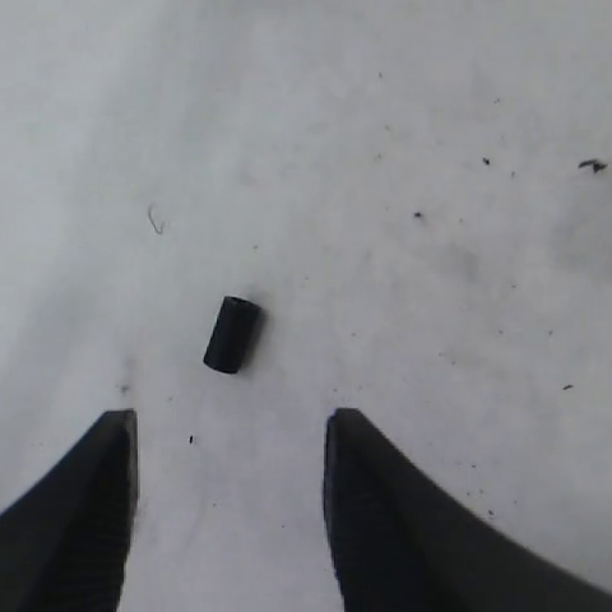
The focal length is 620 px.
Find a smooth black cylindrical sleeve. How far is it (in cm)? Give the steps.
Location: (230, 334)
Endpoints: (220, 372), (245, 299)
Size in pixels = sqrt((245 - 220)^2 + (372 - 299)^2) = 77 px
Real size ≈ 3.6 cm
Depth = focal length * real size / size in pixels = 620 * 3.6 / 77 = 29.0 cm
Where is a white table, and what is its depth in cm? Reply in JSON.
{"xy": [5, 191], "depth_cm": 41.8}
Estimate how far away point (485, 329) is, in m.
0.24
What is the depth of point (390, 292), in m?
0.26
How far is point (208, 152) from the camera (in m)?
0.32
